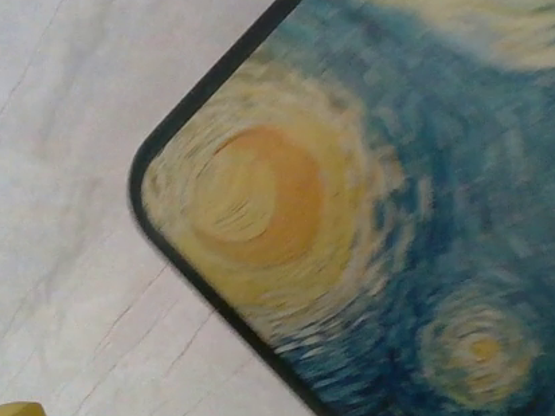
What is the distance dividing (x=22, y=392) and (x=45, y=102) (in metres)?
0.11

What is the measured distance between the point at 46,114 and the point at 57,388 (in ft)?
0.34

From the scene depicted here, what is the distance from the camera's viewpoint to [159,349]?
19.7 centimetres

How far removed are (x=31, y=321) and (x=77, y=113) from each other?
82 millimetres

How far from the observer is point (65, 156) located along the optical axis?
199mm

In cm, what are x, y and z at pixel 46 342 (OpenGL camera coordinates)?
(-8.9, -5.2, -20.5)

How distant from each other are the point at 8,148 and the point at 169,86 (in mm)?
67

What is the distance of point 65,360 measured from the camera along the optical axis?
0.671 feet

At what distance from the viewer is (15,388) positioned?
0.686 feet

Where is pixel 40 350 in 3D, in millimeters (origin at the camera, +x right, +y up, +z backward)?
(-91, -55, -206)

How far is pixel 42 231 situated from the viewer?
20.3cm

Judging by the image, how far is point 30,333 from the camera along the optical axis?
0.677 feet

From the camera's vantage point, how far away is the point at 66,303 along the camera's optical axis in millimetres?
203

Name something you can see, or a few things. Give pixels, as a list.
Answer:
- painted tin (485,212)

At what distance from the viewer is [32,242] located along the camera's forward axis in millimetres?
204
